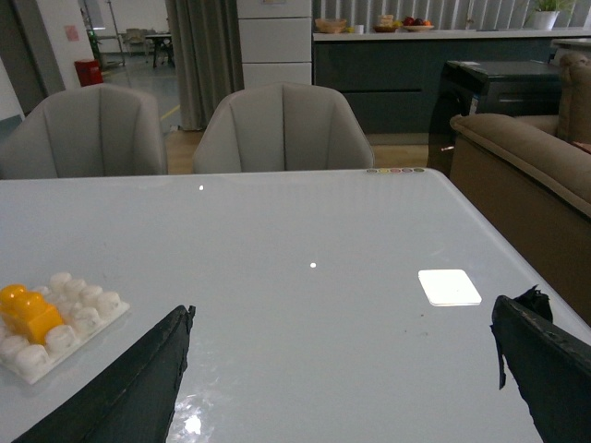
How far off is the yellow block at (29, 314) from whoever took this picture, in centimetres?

Around 40.0 cm.

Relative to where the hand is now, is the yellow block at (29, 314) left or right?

Left.

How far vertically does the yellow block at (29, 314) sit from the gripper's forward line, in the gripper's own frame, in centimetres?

Down 21.5 cm.

